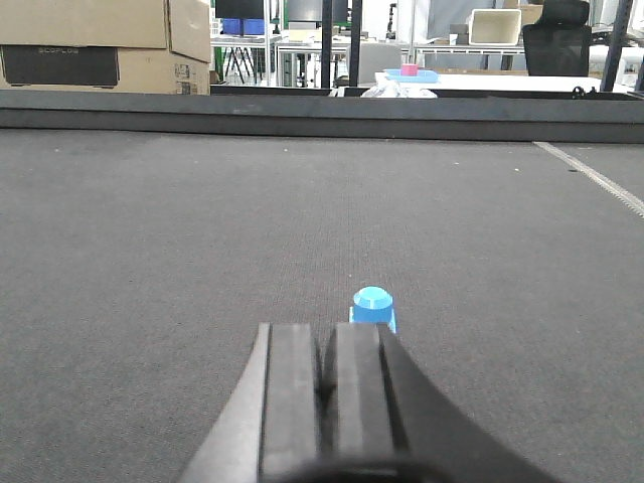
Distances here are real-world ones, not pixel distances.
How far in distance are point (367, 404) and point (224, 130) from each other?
0.945m

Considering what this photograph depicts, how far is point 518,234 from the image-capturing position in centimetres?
56.8

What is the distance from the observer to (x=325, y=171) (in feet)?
2.602

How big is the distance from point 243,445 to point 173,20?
101.9 centimetres

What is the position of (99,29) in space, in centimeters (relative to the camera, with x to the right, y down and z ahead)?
(-42.1, -37.2, 95.3)

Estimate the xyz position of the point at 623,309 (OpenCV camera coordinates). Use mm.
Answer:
(255, 71, 425)

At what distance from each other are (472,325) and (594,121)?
0.727 meters

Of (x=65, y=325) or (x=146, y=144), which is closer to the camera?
(x=65, y=325)

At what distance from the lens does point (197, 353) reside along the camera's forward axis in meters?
0.366

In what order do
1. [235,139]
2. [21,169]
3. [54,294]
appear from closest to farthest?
[54,294], [21,169], [235,139]

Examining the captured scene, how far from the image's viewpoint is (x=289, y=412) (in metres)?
0.082

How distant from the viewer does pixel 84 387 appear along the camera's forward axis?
1.091ft

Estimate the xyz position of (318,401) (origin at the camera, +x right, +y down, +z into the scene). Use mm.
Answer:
(0, 30, 86)

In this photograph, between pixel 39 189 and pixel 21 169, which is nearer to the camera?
pixel 39 189

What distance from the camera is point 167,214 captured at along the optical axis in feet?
2.039

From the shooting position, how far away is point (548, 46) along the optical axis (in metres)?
2.342

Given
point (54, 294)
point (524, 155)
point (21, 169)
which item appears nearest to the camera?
point (54, 294)

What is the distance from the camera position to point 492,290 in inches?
17.93

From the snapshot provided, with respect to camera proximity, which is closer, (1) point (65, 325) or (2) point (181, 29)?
(1) point (65, 325)

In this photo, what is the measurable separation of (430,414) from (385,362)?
0.017m

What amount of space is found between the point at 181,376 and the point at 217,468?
0.292 m

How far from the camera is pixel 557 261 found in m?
0.508

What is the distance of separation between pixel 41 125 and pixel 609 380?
1057 millimetres
